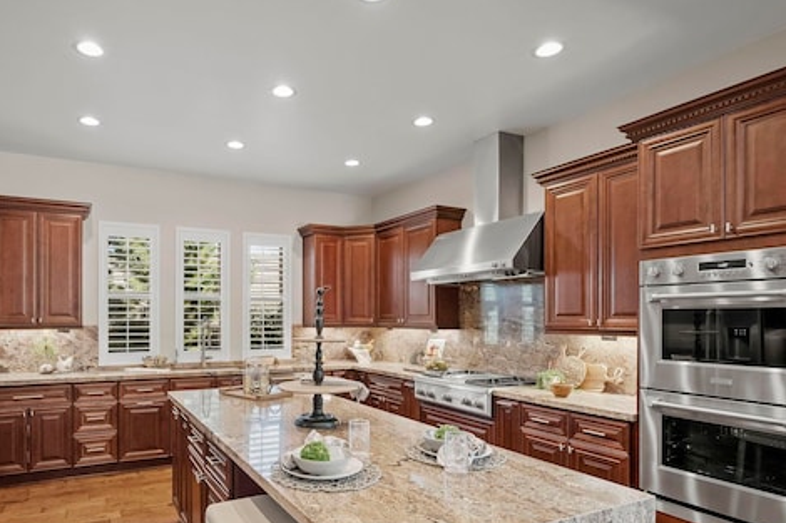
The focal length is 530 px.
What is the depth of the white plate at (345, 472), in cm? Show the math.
Opposite edges: (279, 466), (363, 470)
Real span ≈ 27.3 cm
Span in the image = √((363 - 279)² + (470 - 466)²) = 84 px
Depth = focal length · real span / span in the image = 530 · 27.3 / 84 = 172.2 cm
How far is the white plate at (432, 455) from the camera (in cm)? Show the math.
Opposite edges: (418, 456), (493, 455)
Real span ≈ 27.3 cm
Span in the image = √((493 - 418)² + (456 - 455)²) = 75 px
Depth = focal length · real span / span in the image = 530 · 27.3 / 75 = 192.9 cm
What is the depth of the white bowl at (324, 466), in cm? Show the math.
Opposite edges: (291, 455), (348, 462)
Real span ≈ 18.0 cm
Span in the image = √((348 - 291)² + (462 - 455)²) = 57 px
Depth = focal length · real span / span in the image = 530 · 18.0 / 57 = 167.4 cm
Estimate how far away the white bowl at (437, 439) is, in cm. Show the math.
Opposite edges: (424, 451), (453, 426)
Real span ≈ 14.4 cm
Span in the image = √((453 - 424)² + (451 - 426)²) = 38 px
Depth = focal length · real span / span in the image = 530 · 14.4 / 38 = 200.8 cm
